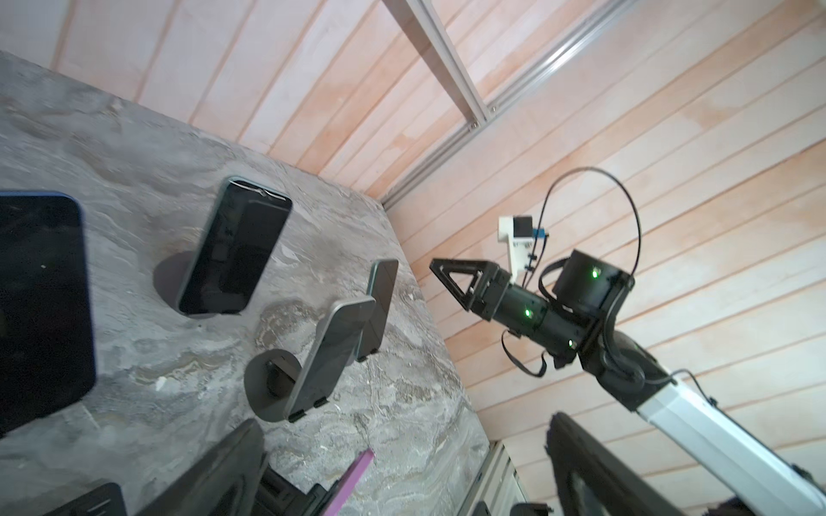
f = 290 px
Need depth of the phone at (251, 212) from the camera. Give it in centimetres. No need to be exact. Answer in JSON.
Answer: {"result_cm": 28}
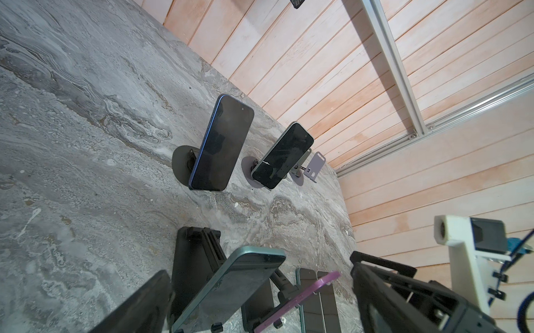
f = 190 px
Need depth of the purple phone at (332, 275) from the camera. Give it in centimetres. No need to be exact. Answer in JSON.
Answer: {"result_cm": 25}
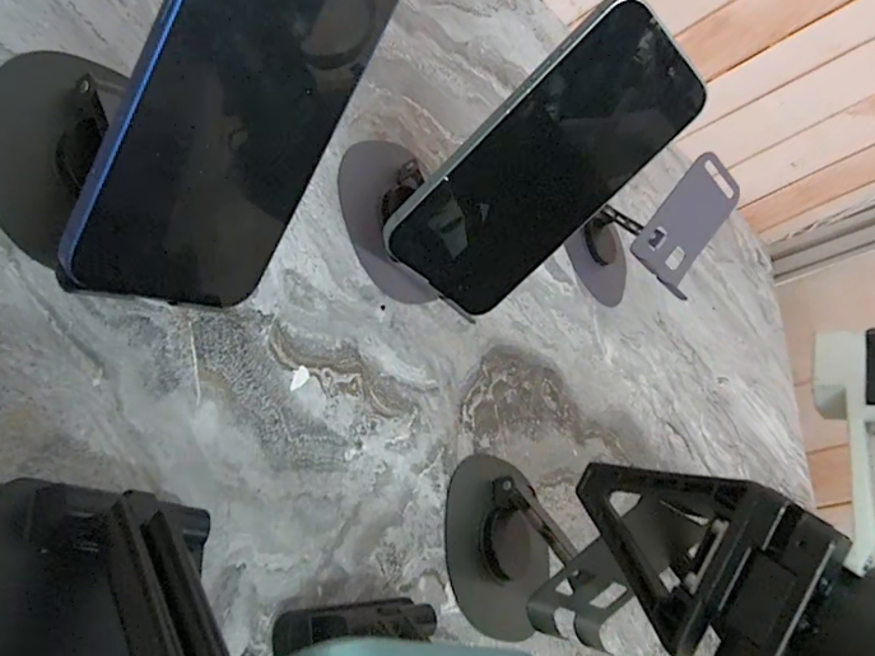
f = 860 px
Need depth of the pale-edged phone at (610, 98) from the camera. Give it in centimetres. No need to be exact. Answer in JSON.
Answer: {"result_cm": 35}
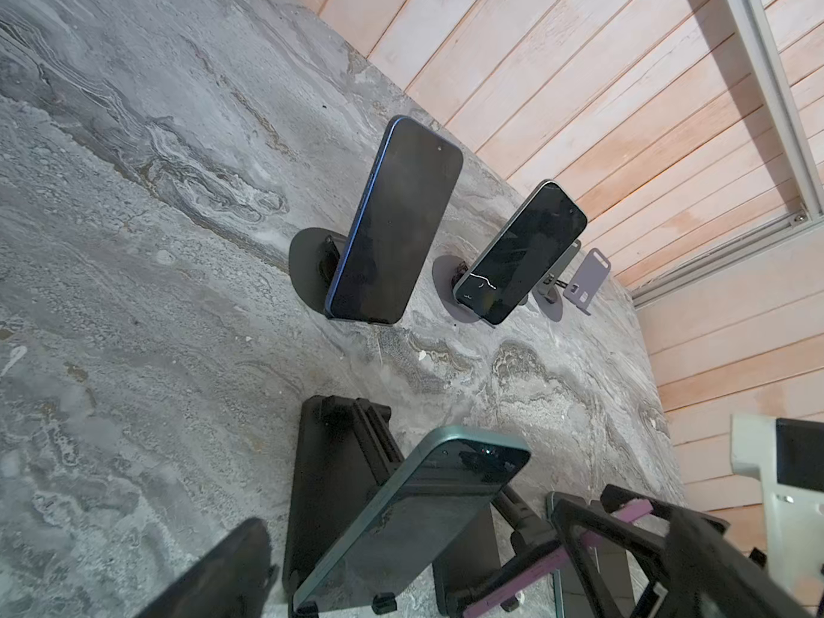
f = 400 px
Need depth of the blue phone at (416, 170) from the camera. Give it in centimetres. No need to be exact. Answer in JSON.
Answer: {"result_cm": 29}
